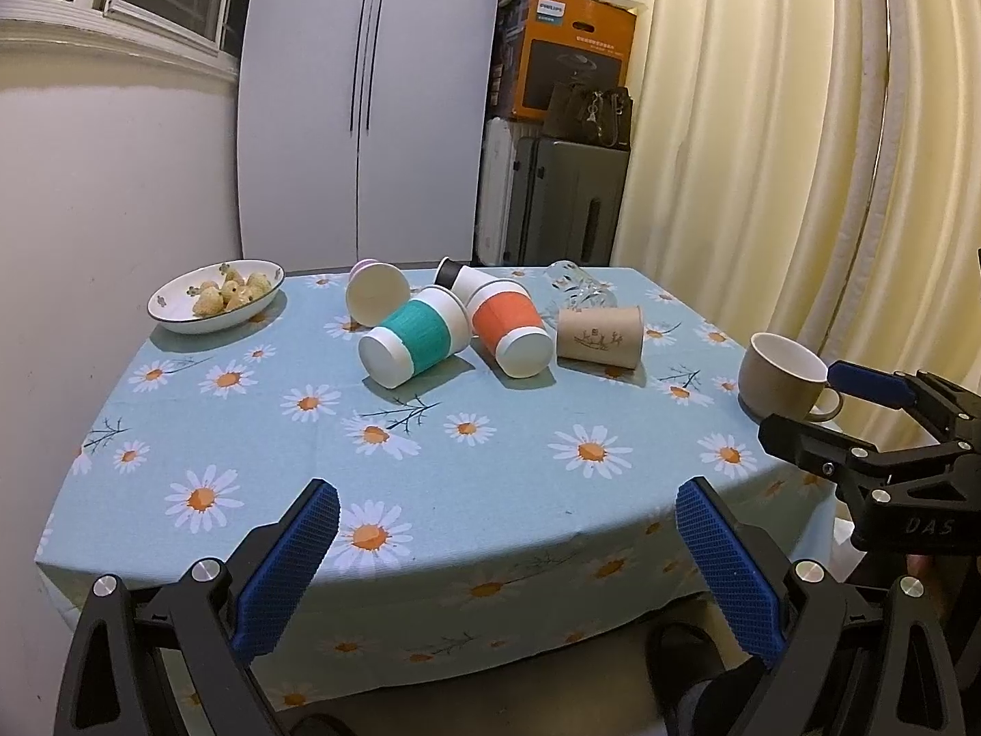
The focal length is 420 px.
If this image were rotated 180 degrees, on which side of the beige mug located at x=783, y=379 would the orange-sleeved cup located at x=502, y=314 be, right or left? -> right
If a reach ended at the beige mug instead of the orange-sleeved cup located at x=502, y=314, which way must the arm go to fix it, left or right? -> left
